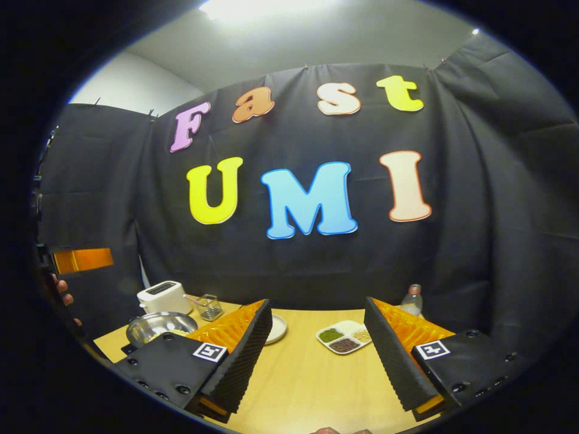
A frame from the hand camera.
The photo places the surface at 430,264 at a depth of 611 mm.
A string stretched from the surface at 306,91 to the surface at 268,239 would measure 773 mm.
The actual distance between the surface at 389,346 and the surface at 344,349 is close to 510 mm.
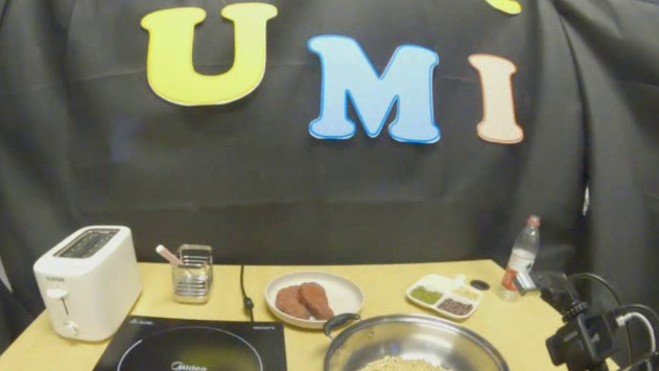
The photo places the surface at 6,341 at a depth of 512 mm.
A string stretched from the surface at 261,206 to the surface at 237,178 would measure 106 mm.
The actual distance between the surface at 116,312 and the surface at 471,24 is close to 1281 mm.
